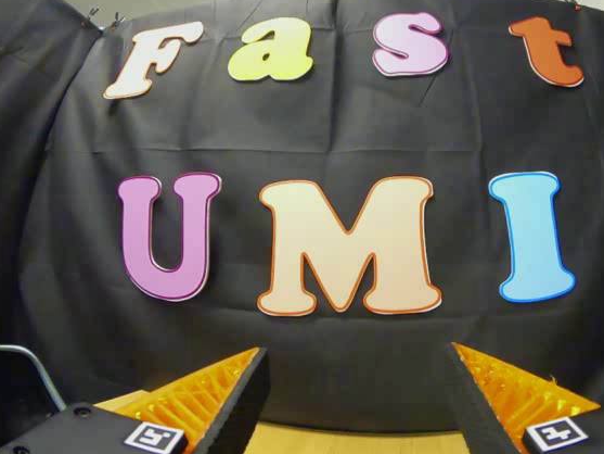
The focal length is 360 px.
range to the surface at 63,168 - 31.0 inches
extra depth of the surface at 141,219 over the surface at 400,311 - 3.7 inches
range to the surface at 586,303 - 21.6 inches
